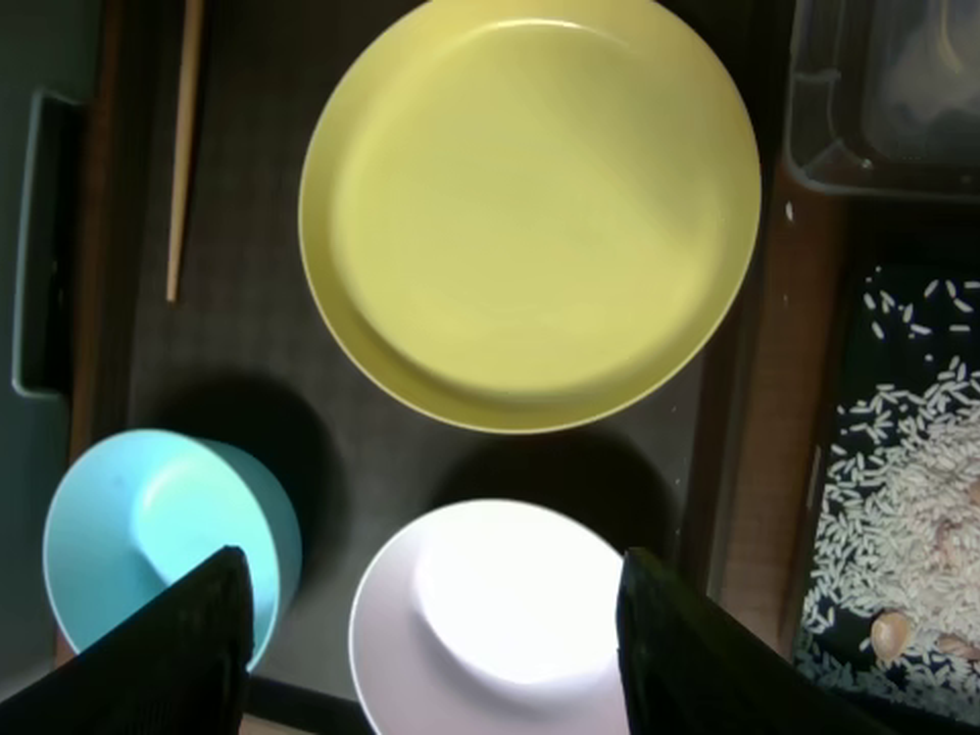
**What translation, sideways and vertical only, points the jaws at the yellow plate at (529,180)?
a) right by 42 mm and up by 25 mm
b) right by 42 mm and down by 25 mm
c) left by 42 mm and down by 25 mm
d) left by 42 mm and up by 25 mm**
a) right by 42 mm and up by 25 mm

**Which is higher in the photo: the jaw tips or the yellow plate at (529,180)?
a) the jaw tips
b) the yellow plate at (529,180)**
b) the yellow plate at (529,180)

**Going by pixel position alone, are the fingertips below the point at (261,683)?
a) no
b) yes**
a) no

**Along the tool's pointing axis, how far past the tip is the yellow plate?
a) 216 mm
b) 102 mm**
a) 216 mm

